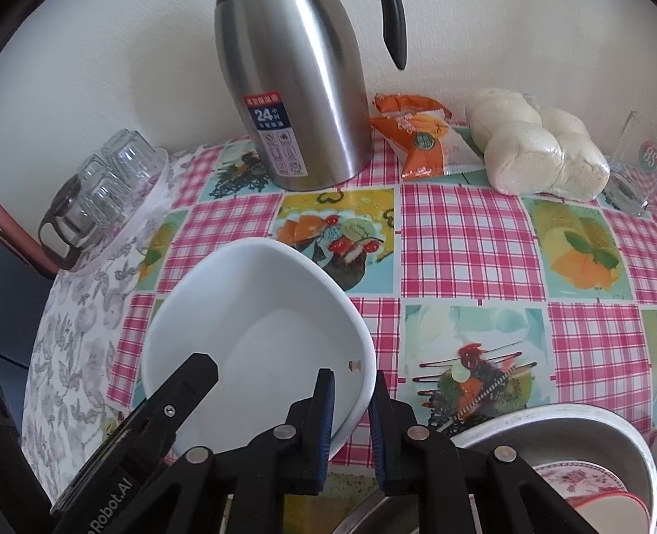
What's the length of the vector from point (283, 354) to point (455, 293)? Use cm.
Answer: 13.2 centimetres
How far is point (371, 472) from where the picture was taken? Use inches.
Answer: 5.8 inches
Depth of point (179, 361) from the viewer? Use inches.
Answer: 5.4 inches
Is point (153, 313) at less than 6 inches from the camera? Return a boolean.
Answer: False
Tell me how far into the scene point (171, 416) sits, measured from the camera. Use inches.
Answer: 3.6 inches
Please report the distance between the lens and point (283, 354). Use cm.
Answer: 15.7 centimetres
